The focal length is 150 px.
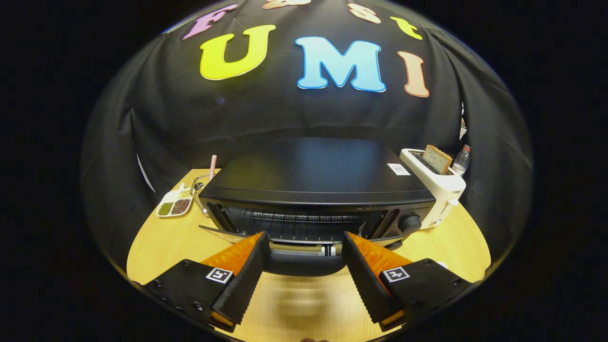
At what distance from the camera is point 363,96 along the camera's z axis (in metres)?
0.487

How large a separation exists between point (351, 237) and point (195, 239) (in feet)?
1.181

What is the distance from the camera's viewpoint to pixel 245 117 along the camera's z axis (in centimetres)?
47.6

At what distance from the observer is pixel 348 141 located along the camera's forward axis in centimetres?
33.5

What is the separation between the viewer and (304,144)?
0.311m

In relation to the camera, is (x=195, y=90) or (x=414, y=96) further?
(x=414, y=96)

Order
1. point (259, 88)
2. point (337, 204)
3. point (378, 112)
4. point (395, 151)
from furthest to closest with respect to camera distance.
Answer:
point (395, 151), point (378, 112), point (259, 88), point (337, 204)

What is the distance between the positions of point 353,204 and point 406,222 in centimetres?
9.4

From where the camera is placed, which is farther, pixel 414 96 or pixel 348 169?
pixel 414 96

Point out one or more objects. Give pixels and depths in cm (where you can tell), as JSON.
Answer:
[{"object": "plastic bottle", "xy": [461, 160]}, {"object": "white toaster", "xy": [439, 187]}, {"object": "checked straw", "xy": [212, 167]}, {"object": "wire rack", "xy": [304, 221]}, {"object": "black toaster oven", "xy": [313, 171], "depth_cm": 21.8}, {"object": "round wooden table", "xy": [156, 247]}]

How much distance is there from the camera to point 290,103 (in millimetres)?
480

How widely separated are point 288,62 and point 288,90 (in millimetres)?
129

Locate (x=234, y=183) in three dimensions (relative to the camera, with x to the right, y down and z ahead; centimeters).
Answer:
(-9.9, 1.4, 18.9)

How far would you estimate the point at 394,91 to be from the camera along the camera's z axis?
0.475 m

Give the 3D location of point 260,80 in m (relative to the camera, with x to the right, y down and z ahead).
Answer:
(-0.165, -0.371, 0.413)

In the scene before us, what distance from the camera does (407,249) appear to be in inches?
10.29

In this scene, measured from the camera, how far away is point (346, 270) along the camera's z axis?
0.230 metres

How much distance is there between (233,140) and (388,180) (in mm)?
526
